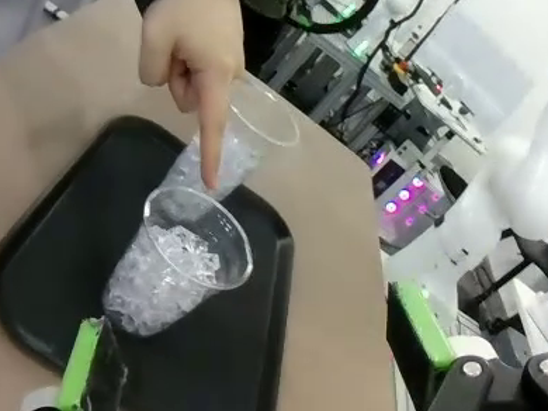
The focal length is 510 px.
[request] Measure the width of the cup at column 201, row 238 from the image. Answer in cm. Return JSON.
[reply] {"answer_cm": 7.5}
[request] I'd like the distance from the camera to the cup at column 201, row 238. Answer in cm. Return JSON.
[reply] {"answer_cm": 40.5}
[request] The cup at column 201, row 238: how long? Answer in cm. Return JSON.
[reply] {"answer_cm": 11.8}
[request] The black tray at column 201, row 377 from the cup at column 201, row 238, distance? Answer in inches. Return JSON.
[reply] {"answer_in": 4.8}
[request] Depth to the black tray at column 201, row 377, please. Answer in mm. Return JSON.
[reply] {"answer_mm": 402}
